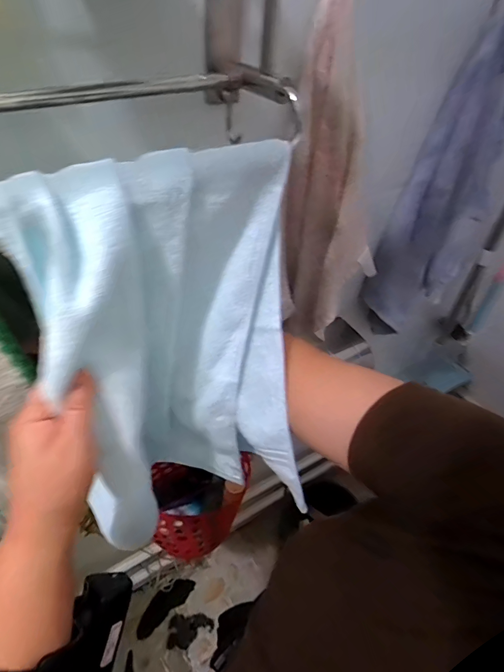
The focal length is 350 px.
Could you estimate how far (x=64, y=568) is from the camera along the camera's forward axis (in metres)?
0.230

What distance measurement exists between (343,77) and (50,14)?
10.53 inches

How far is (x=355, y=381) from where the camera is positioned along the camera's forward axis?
307 millimetres

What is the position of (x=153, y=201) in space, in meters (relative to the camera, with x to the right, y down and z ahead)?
(-0.064, -0.087, 0.218)

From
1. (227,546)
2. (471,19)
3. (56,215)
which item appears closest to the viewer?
(56,215)

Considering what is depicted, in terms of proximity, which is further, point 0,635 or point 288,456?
point 288,456

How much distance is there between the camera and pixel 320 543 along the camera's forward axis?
1.044 feet

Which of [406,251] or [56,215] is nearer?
[56,215]

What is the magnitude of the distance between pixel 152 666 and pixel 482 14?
161.4 cm

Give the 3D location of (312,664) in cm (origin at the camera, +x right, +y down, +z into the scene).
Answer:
(3.9, 21.8, 25.0)

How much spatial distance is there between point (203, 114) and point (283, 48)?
111mm

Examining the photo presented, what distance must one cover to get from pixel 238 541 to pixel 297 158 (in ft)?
4.086

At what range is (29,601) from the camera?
0.209m

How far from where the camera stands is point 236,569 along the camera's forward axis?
122.6 centimetres

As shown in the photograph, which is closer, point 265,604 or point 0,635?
point 0,635

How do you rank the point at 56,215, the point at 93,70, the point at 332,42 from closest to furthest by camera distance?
the point at 56,215
the point at 93,70
the point at 332,42

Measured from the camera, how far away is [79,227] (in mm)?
200

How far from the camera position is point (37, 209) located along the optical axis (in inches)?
7.33

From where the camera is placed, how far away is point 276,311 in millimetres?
306

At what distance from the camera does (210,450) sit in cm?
42.6

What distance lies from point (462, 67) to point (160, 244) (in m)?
0.511

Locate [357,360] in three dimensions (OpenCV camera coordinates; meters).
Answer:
(0.204, 0.046, 0.693)

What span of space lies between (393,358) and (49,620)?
1119 millimetres
